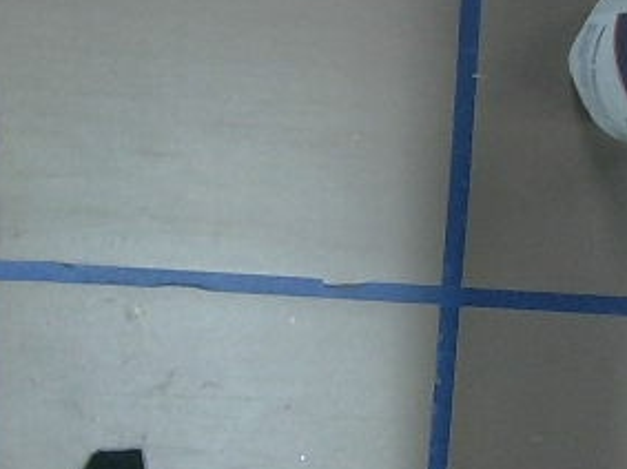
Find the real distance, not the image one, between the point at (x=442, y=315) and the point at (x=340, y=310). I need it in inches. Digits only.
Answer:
2.0
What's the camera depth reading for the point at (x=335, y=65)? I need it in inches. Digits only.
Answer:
19.1
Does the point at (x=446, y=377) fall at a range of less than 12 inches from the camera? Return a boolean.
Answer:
false
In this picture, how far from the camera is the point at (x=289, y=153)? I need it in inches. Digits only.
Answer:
19.6
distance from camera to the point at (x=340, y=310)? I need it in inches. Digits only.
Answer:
20.2
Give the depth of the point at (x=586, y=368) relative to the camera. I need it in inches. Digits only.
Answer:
20.1
